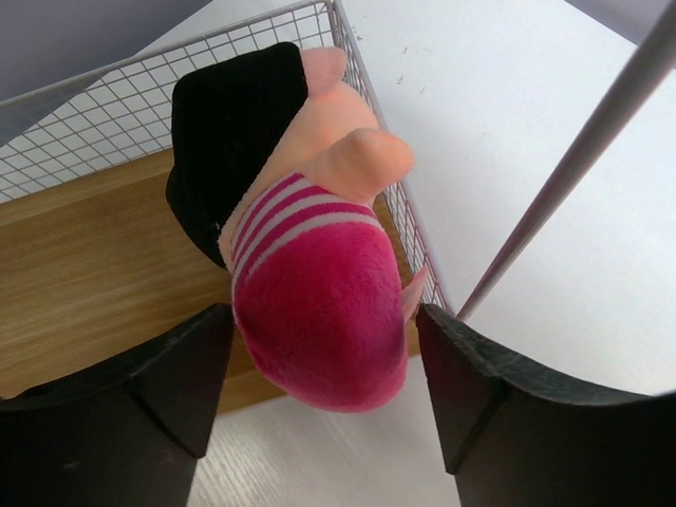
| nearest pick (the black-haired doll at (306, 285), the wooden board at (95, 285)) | The black-haired doll |
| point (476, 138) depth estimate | 27 centimetres |
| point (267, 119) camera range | 18 centimetres |
